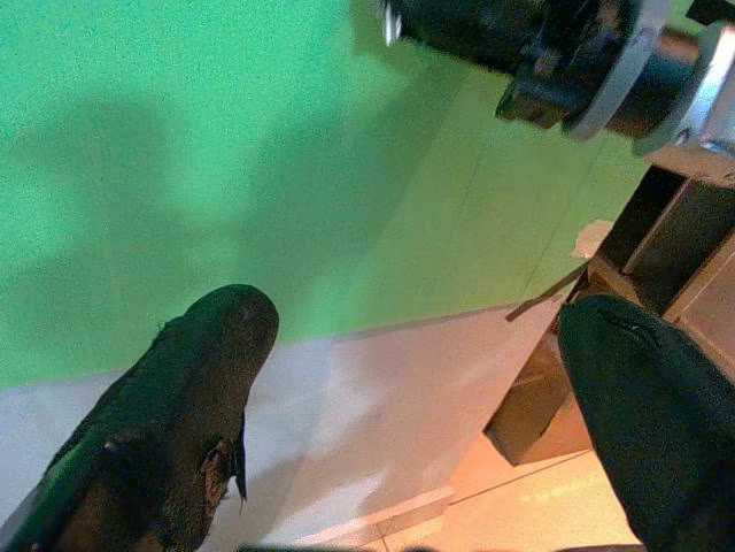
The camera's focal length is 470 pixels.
Q1. Does the spot at (578, 93) or the spot at (338, 39) sit farther from the camera?
[A] the spot at (578, 93)
[B] the spot at (338, 39)
A1. B

Q2. how far between the spot at (292, 205) and the spot at (578, 93)
[A] 294mm
[B] 497mm
[C] 174mm
[D] 103mm
A2. C

Q3. So how far away from us is the spot at (450, 301) in this picture?
[A] 445mm
[B] 259mm
[C] 151mm
[D] 765mm
A3. A

Q4. What is the depth value of the spot at (519, 326)?
[A] 543mm
[B] 317mm
A4. A

Q5. Say the depth of the spot at (639, 385).
[A] 164mm
[B] 76mm
A5. B

Q6. Distance of the spot at (519, 326) relative to the spot at (450, 301)?
[A] 76mm
[B] 142mm
A6. B

Q7. Less than 600mm from the camera: is that where the spot at (292, 205) is?
[A] No
[B] Yes
A7. B

